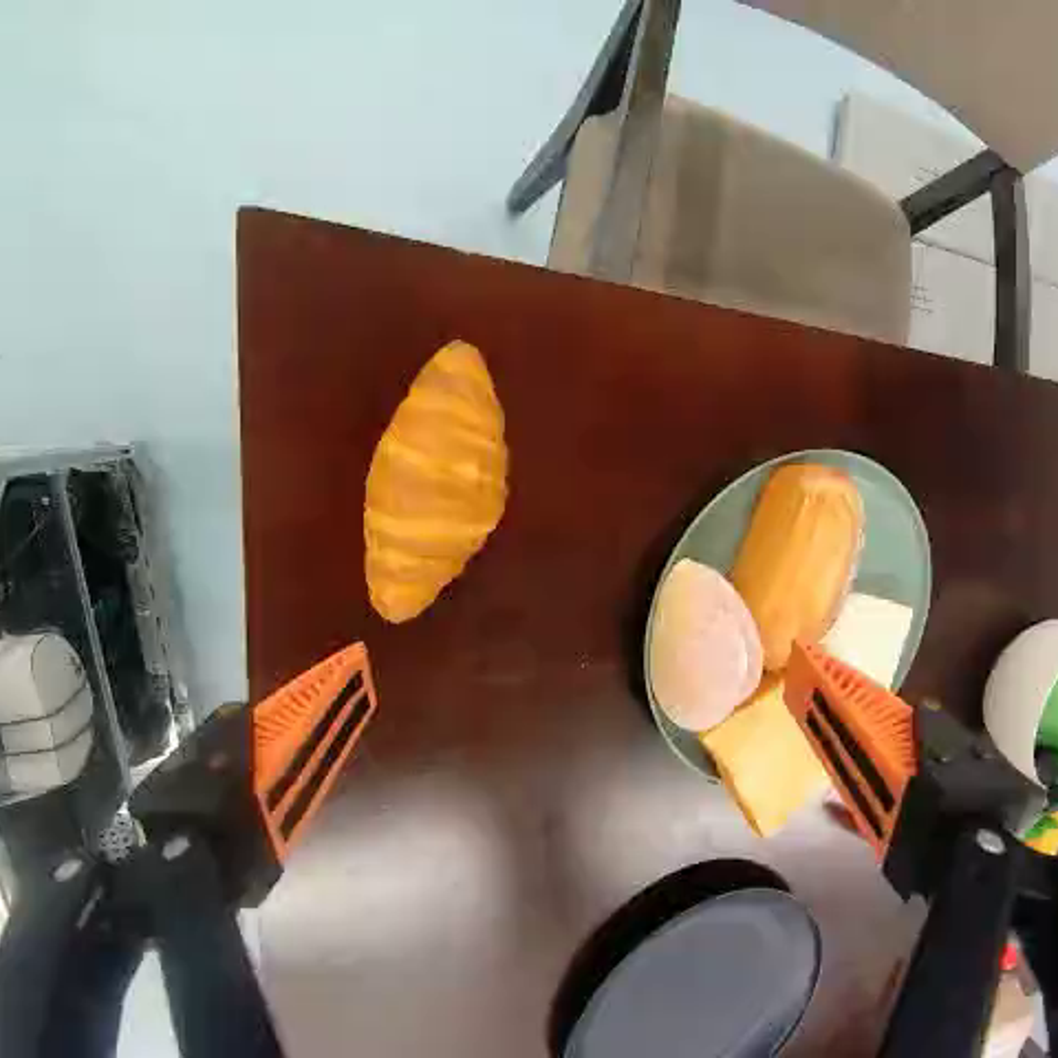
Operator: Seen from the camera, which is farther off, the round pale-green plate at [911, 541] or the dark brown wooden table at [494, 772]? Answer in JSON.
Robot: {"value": "round pale-green plate"}
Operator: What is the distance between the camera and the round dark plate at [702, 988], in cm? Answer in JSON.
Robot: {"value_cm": 45.4}
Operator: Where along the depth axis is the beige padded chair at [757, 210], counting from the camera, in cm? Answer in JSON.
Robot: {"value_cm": 62.6}
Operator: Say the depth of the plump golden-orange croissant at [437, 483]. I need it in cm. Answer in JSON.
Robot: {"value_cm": 24.8}
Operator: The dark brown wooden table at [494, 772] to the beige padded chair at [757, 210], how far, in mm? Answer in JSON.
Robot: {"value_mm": 676}
